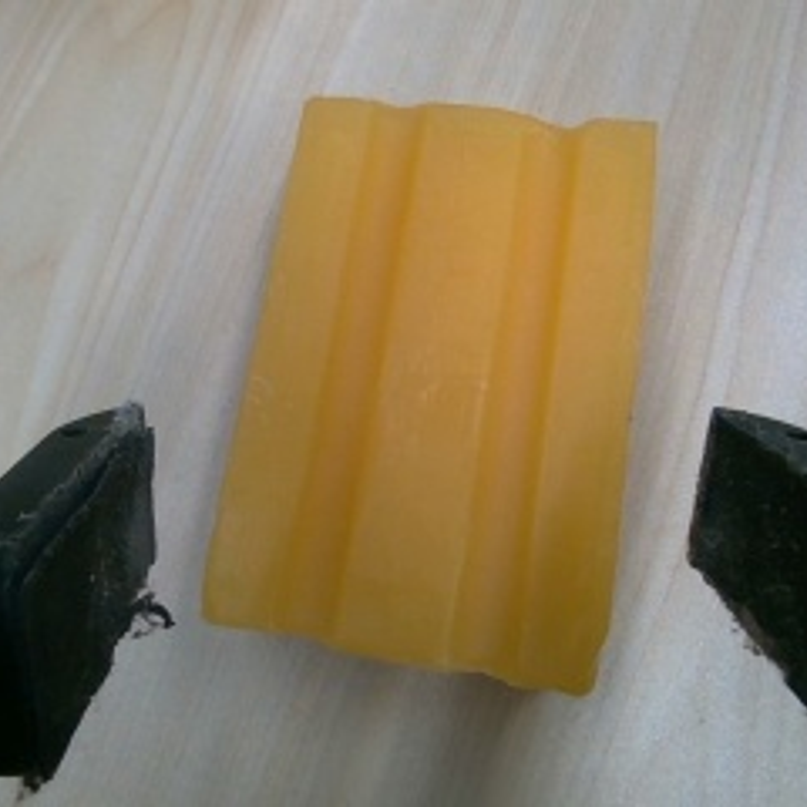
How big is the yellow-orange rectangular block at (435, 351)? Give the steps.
Actual span ~ 10.6 cm
Opposite edges: (401, 661), (462, 106)
Span in the image = sqrt((462 - 401)**2 + (661 - 106)**2) = 558 px
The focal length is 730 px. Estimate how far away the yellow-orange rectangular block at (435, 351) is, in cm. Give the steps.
Distance = focal length * actual span / span in the image = 730 * 10.6 / 558 = 13.9 cm
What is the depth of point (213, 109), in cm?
18.6
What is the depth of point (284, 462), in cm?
13.3
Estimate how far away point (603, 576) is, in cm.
12.2
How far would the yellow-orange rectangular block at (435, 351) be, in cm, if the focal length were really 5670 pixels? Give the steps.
Distance = focal length * actual span / span in the image = 5670 * 10.6 / 558 = 107.7 cm
